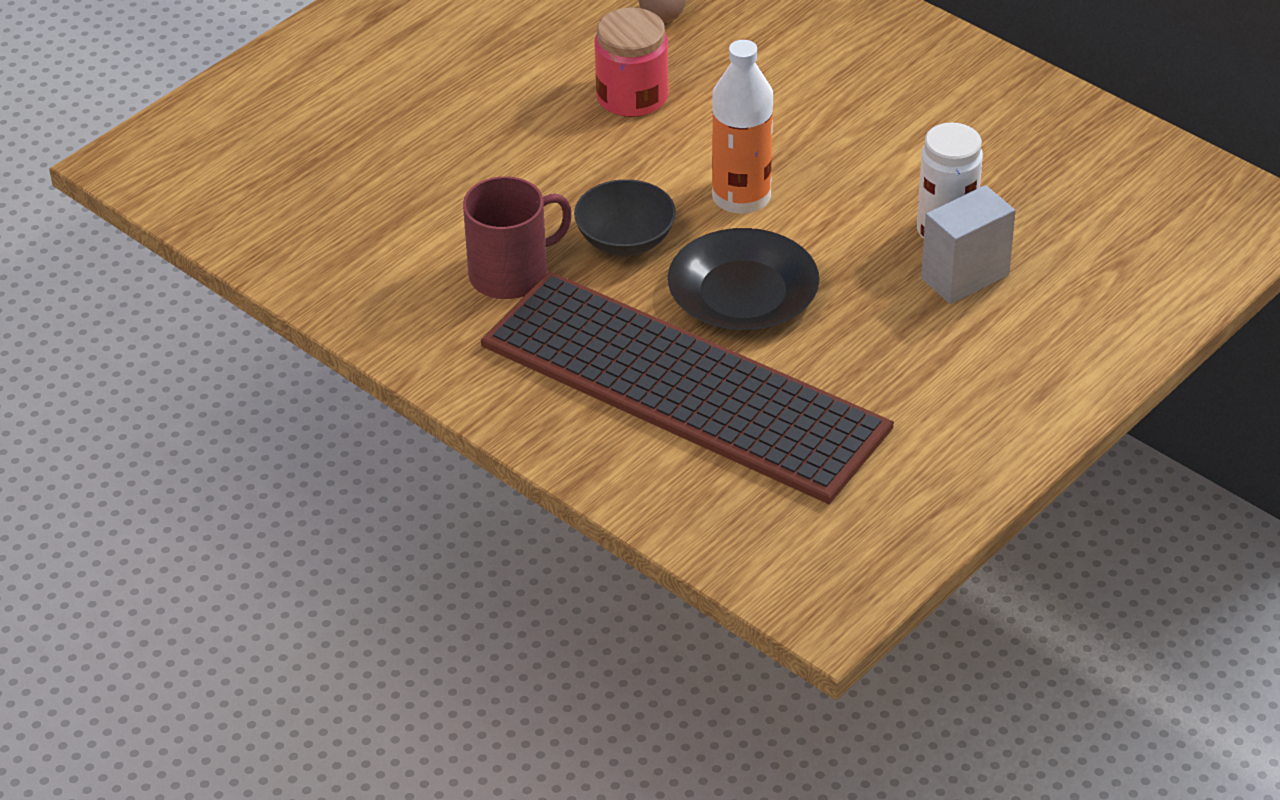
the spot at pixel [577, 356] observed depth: 3.11 meters.
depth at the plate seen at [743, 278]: 3.21 meters.
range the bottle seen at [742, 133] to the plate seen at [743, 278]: 0.16 meters.
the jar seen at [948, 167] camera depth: 3.17 meters.
